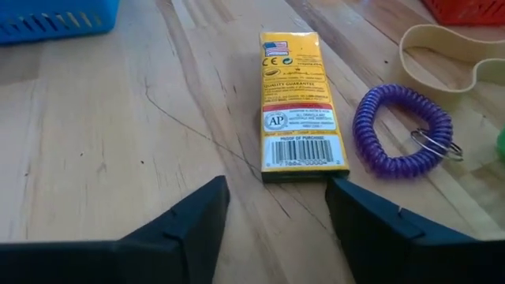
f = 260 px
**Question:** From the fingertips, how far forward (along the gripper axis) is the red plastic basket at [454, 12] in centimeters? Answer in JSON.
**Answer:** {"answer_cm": 8.4}

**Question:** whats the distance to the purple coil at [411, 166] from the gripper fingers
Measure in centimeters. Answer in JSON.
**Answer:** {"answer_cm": 5.2}

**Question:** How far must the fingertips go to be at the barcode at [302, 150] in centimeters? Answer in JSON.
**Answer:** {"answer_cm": 2.0}

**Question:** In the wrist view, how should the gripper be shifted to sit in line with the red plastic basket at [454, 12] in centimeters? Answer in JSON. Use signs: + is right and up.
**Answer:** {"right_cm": 11.5, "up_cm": 7.6}

